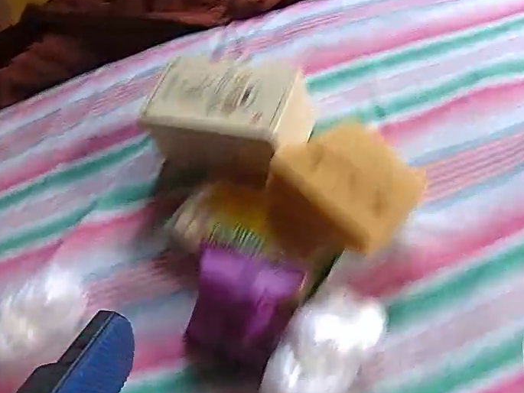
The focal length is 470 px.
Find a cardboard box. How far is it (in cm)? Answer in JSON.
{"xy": [213, 115], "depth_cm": 27.2}
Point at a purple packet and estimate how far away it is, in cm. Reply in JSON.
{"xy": [239, 319], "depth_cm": 21.3}
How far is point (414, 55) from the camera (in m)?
0.356
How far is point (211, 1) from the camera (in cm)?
48.6
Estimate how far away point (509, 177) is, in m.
0.278
